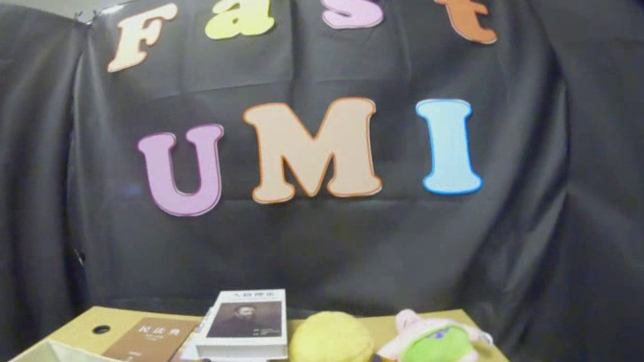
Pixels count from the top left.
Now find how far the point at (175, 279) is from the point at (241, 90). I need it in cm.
Approx. 72.5 centimetres.
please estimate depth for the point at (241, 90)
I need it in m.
Approx. 0.899 metres.
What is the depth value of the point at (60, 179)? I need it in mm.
Approx. 852 millimetres.
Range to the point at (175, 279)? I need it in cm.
Approx. 90.7 centimetres.
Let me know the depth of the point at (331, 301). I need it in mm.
Approx. 864 millimetres.
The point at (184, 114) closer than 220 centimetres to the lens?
Yes.
